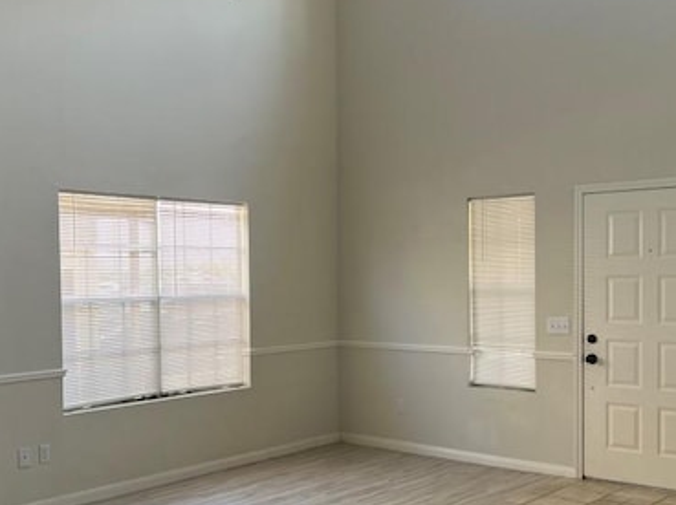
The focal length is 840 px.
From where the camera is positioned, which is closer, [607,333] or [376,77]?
[607,333]

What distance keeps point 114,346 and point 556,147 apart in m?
3.57

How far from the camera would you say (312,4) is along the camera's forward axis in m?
7.58

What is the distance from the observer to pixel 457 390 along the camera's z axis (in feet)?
23.0

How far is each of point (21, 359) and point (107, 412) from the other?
0.79 metres

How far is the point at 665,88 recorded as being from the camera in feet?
20.0

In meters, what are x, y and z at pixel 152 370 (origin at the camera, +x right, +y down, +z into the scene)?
(-1.36, 0.87, 6.07)

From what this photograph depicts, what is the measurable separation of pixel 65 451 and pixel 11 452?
391 mm

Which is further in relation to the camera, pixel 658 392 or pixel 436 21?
pixel 436 21

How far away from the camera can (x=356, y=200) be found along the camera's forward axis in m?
7.66

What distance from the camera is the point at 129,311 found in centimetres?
591

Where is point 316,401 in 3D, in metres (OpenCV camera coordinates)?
(-0.20, 1.34, 7.52)

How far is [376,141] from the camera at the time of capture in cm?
753

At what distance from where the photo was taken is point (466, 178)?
6985 mm

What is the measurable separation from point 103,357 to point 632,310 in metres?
3.75

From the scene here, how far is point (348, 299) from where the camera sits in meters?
7.71

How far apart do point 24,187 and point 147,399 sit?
178 centimetres

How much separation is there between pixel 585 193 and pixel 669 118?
0.74m

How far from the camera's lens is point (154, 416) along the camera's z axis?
19.7ft

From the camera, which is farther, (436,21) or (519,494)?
(436,21)

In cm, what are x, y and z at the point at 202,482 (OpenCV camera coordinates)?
(-101, 172, 616)
